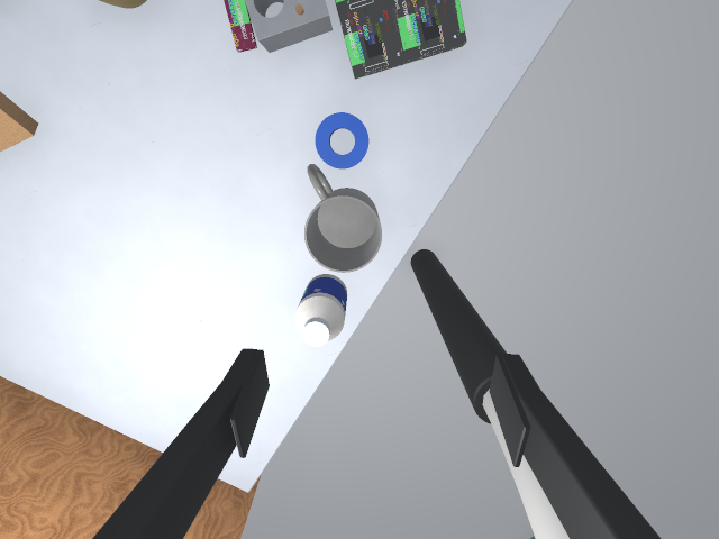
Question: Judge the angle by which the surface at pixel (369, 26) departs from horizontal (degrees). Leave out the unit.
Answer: 0

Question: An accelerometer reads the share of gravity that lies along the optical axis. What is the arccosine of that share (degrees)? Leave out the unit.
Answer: 16

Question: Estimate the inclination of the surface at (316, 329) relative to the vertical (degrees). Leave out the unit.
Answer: 89

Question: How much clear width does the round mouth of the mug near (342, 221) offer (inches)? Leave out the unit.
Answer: 3.1

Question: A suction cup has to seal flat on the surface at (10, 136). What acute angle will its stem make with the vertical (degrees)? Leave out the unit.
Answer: 40

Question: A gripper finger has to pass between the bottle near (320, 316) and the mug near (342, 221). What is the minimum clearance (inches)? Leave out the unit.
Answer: 1.5

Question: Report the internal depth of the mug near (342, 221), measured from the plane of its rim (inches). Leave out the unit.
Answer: 4.2

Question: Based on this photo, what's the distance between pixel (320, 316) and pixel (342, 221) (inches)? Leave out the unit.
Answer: 5.7

